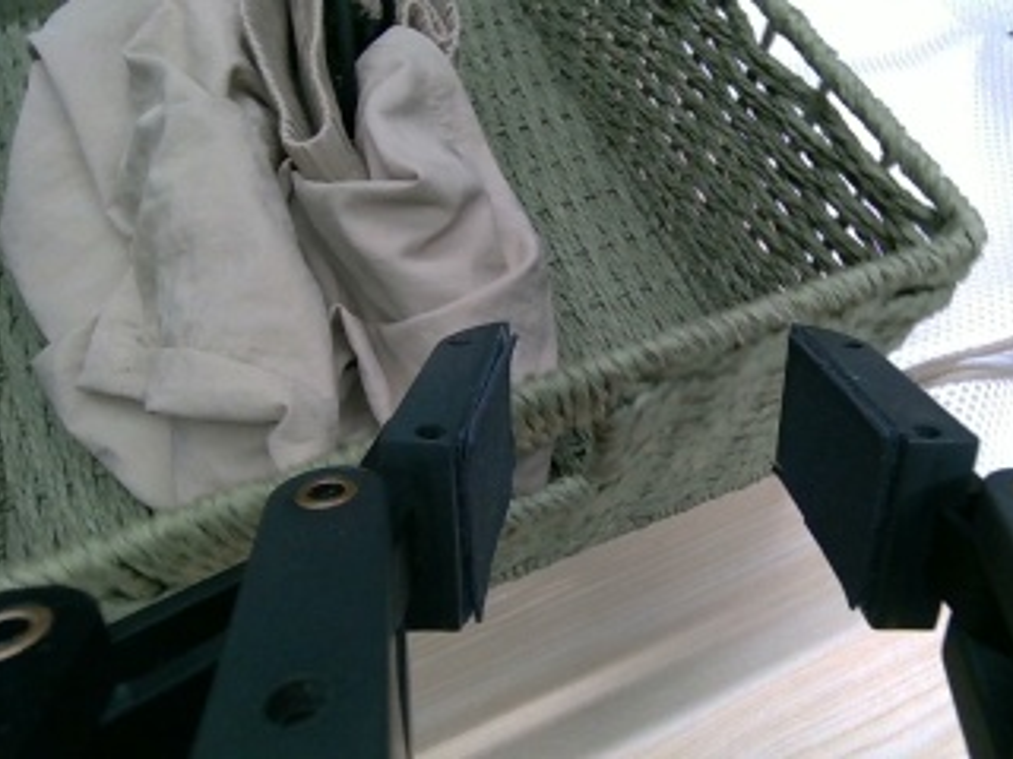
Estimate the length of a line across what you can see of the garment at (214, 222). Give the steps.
Real size ≈ 16.5 cm
Opposite edges: (22, 296), (477, 121)
Size in the image = √((477 - 22)² + (296 - 121)²) = 487 px
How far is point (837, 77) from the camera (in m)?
0.168
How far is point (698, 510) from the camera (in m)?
0.236
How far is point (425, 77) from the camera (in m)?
0.223
